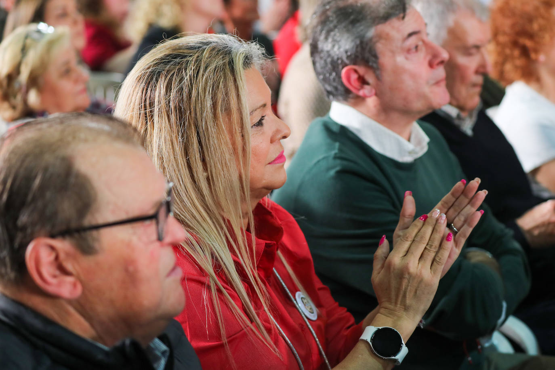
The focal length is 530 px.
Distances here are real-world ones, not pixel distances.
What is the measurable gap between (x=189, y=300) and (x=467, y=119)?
171 cm

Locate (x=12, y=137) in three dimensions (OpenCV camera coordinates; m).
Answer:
(-0.39, -0.07, 0.78)

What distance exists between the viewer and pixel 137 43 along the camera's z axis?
3.70 meters

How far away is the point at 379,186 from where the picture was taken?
5.25 feet

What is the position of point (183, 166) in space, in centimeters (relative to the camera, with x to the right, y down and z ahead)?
(-20, -4, 113)

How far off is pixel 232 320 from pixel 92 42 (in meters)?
3.76

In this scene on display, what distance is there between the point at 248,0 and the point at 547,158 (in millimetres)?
2588

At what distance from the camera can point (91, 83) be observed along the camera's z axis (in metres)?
3.60

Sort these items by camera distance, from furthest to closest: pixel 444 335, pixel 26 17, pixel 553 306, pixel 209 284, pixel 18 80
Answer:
1. pixel 26 17
2. pixel 18 80
3. pixel 553 306
4. pixel 444 335
5. pixel 209 284

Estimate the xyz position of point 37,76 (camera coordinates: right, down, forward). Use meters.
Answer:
(-1.11, -0.51, 2.45)

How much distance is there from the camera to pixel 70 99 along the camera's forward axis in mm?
2551

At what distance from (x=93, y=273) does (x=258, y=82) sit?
2.07 ft

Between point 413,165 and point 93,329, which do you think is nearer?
point 93,329

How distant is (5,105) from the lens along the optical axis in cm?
247

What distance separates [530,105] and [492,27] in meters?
0.46

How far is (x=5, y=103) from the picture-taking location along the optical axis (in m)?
2.47

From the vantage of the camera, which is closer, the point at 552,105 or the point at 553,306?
the point at 553,306

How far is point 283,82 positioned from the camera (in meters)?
2.90

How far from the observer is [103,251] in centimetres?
78

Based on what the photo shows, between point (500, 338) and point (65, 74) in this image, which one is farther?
point (65, 74)

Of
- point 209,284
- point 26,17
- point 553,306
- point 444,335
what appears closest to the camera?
point 209,284

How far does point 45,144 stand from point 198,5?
2.93 metres

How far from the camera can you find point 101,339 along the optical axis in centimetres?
83
